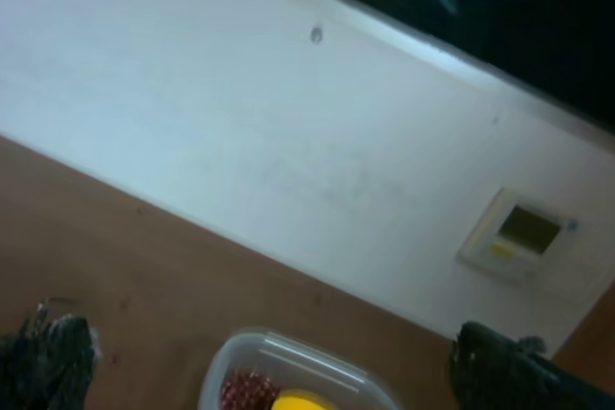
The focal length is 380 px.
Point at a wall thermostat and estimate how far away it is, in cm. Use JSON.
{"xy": [519, 238], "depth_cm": 57.7}
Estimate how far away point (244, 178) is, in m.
0.587
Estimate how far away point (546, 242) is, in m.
0.575
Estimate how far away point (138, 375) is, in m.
0.323
